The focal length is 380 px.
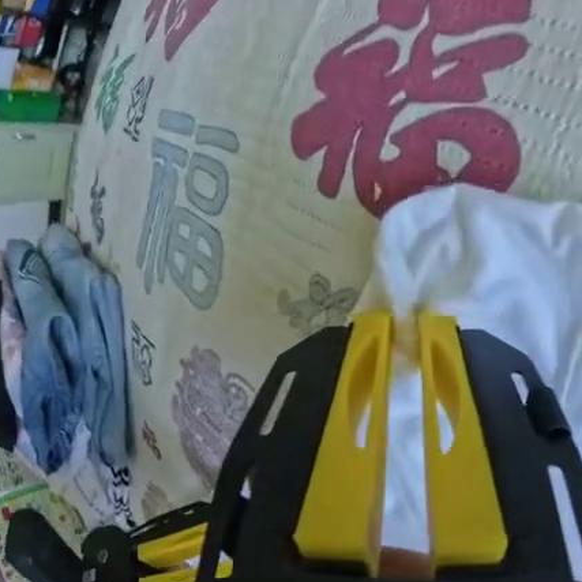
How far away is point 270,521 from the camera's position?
63 mm

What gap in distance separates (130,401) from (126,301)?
12.5 centimetres

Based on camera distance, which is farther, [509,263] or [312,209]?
[312,209]

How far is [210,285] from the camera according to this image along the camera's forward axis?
268 millimetres

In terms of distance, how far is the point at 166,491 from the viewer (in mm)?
420

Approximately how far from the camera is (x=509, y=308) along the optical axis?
0.123 meters

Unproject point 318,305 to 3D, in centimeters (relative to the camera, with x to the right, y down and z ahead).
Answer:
(1.3, 0.7, 19.6)

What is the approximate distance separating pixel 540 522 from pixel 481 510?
0.036ft

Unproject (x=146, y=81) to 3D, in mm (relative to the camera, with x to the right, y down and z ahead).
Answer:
(-147, -194, 334)

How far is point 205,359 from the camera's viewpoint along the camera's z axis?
0.941 feet

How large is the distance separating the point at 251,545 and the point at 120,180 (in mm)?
394

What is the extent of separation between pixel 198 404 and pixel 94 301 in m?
0.189

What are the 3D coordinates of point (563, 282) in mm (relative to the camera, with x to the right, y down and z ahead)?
(92, -5, 109)

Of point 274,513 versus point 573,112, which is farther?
point 573,112

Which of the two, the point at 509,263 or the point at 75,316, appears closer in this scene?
the point at 509,263

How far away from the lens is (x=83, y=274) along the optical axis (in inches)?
16.37

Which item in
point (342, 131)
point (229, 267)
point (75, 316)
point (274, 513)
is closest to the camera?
point (274, 513)

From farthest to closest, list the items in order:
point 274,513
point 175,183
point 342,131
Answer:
point 175,183 > point 342,131 > point 274,513

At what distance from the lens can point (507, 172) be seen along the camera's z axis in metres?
0.121

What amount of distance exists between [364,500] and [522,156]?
124 millimetres

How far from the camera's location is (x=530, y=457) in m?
0.059

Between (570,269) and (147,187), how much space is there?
0.325 metres

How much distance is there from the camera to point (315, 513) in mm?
62
